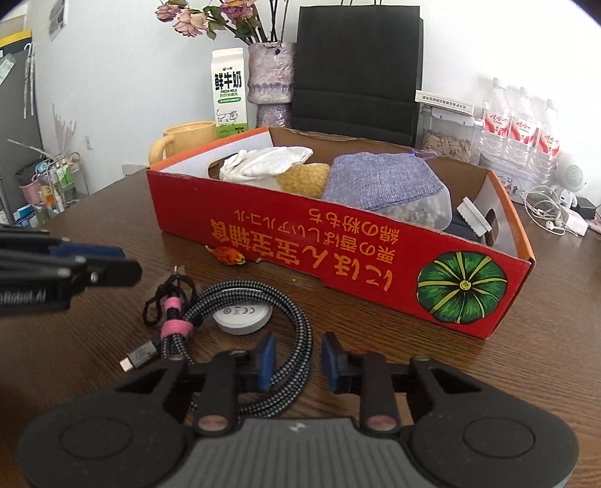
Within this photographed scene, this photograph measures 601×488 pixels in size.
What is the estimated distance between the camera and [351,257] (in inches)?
7.32

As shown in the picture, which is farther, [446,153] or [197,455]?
[446,153]

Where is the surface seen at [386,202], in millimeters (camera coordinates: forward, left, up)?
(183, -56, 28)

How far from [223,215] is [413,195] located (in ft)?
0.467

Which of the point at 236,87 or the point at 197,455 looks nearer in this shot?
the point at 197,455

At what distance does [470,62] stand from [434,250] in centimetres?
55.2

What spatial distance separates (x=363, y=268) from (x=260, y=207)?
82mm

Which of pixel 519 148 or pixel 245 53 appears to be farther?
pixel 245 53

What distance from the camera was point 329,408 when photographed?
131 millimetres

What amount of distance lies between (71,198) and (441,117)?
6.583 ft

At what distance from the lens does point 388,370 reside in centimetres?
8.0

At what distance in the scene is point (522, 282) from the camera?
0.135m

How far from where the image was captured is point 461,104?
0.356 m

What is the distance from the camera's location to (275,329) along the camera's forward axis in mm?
170

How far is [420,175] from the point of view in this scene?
0.666ft

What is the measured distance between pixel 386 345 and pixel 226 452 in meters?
0.144

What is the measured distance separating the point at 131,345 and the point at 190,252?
0.110 m

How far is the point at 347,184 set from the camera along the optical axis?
0.770ft

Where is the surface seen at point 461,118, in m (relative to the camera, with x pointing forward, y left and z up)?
(0.399, -0.272, 0.221)

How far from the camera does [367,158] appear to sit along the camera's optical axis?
28.3 cm

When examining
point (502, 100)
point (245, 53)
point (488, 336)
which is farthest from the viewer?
point (245, 53)

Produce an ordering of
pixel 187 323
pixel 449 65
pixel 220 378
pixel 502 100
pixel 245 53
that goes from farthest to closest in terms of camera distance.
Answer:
pixel 245 53 > pixel 449 65 > pixel 502 100 > pixel 187 323 > pixel 220 378

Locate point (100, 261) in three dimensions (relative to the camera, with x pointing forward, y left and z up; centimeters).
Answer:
(13.5, 11.4, -0.7)
